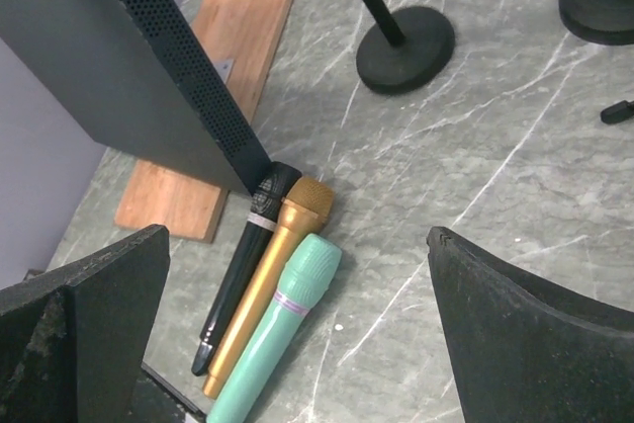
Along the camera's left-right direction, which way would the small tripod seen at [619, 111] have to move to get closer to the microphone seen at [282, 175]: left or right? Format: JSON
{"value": "left"}
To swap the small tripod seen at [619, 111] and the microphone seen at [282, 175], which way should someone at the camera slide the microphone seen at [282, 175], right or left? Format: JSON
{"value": "right"}
